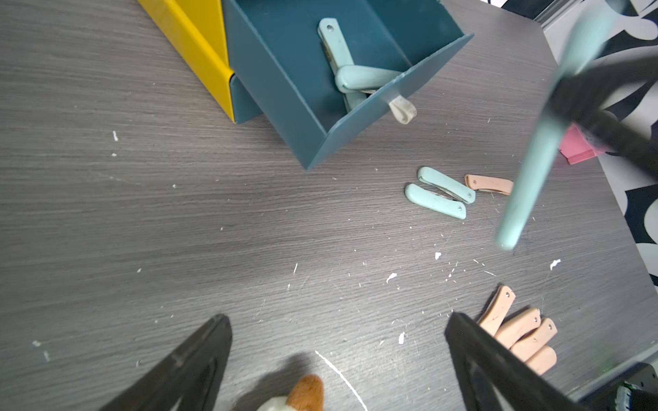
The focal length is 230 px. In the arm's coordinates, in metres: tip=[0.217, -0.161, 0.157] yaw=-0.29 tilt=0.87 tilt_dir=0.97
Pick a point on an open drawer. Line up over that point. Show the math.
Open drawer: pixel (285, 89)
Going straight down, the gripper lands at: (283, 305)
Gap right in the image ≈ -0.026 m
Gap up in the image ≈ 0.123 m
Image right, in the arm's axes = (cos(yaw), sin(yaw)) = (cos(-0.29), sin(-0.29)) = (0.958, -0.286)
Image up, in the arm's axes = (-sin(yaw), cos(yaw)) = (0.286, 0.958)
Move = gap right * image right + gap up * image up = -0.026 * (0.958, -0.286) + 0.123 * (0.286, 0.958) = (0.010, 0.125) m
Target = tip + move = (0.217, -0.161) + (0.010, 0.125) = (0.227, -0.036) m
Length of the move = sqrt(0.010^2 + 0.125^2) = 0.125 m
Lined up before moving (within 0.02 m)? 0.125 >= 0.02, so no
